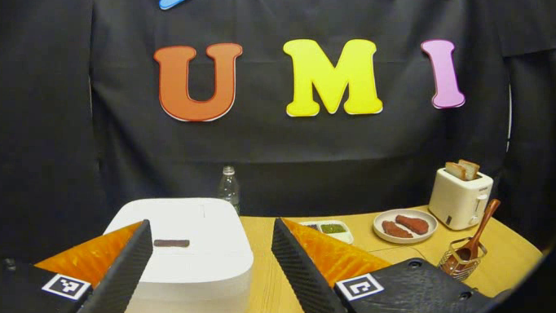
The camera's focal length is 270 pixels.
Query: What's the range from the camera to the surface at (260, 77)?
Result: 80 cm
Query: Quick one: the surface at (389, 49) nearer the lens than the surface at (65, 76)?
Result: No
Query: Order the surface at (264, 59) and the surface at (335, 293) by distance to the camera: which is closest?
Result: The surface at (335, 293)
